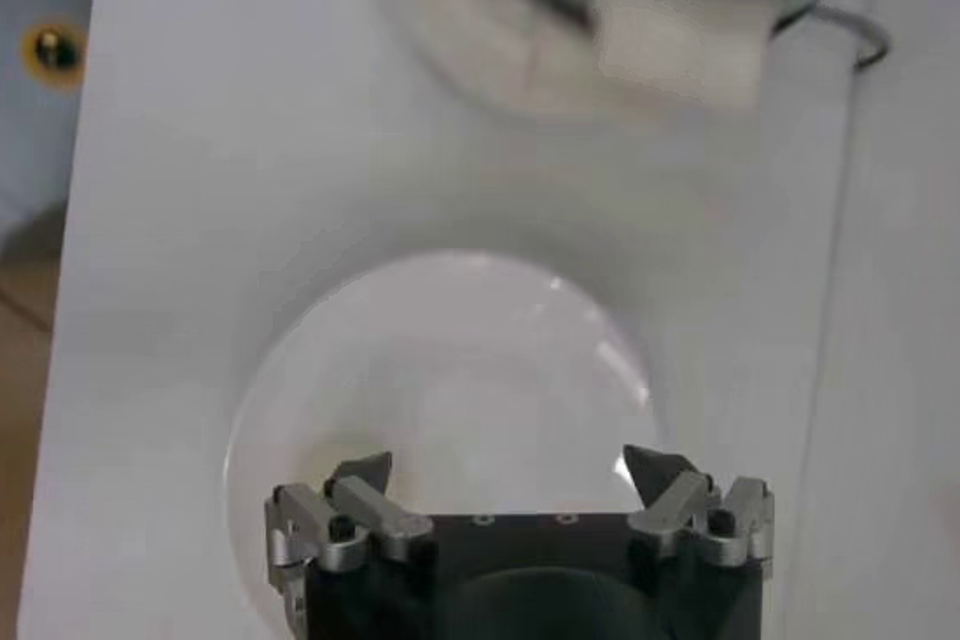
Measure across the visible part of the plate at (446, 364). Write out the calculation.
Real size ≈ 28.3 cm
Opposite edges: (232, 435), (635, 363)
Apparent size = sqrt((635 - 232)^2 + (435 - 363)^2) = 409 px
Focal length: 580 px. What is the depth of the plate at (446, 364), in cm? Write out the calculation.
Distance = focal length * real size / apparent size = 580 * 28.3 / 409 = 40.1 cm
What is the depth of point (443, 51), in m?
0.361
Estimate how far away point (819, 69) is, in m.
0.502
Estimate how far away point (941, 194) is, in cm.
43.7
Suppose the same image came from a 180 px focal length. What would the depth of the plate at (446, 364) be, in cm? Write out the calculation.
Distance = focal length * real size / apparent size = 180 * 28.3 / 409 = 12.5 cm
